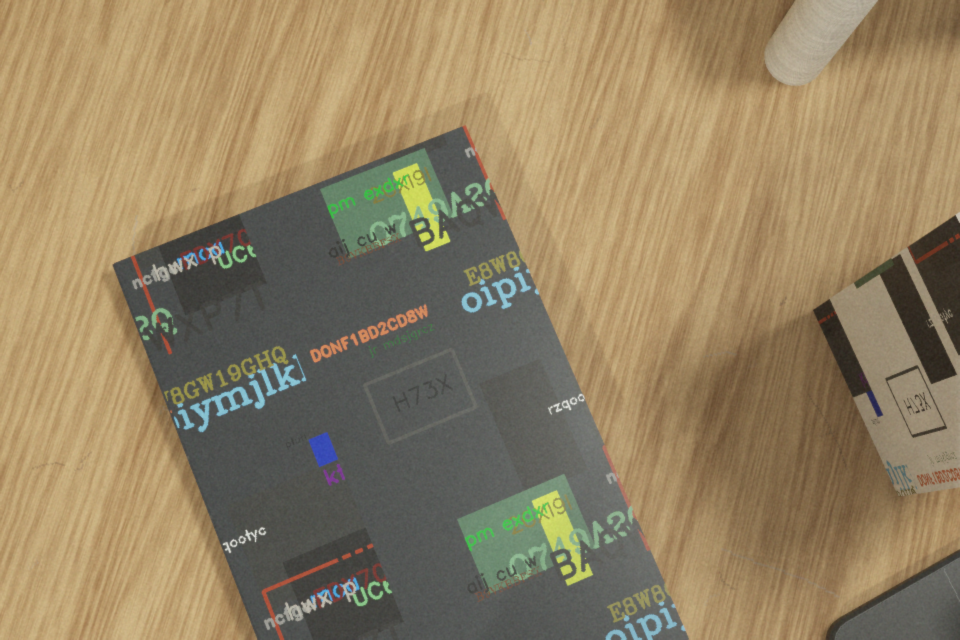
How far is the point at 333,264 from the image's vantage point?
0.533 m

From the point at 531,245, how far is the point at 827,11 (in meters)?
0.141

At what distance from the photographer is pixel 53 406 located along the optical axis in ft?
1.751

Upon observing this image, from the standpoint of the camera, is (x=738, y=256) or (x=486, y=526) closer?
(x=486, y=526)

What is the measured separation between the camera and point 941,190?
0.563 metres

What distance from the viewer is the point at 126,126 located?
554mm

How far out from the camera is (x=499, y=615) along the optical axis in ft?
1.682

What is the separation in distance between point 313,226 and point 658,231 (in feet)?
0.445

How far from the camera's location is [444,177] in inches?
21.30

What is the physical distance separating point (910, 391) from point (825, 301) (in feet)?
0.194

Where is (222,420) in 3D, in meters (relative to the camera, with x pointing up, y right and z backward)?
(-0.037, -0.096, -0.521)

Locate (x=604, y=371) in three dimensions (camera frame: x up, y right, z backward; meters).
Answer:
(-0.020, 0.048, -0.544)

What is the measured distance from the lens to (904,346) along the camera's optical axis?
1.564 ft

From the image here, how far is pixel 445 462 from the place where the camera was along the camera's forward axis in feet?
1.712

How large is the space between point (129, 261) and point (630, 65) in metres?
0.213

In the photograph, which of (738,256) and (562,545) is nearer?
(562,545)
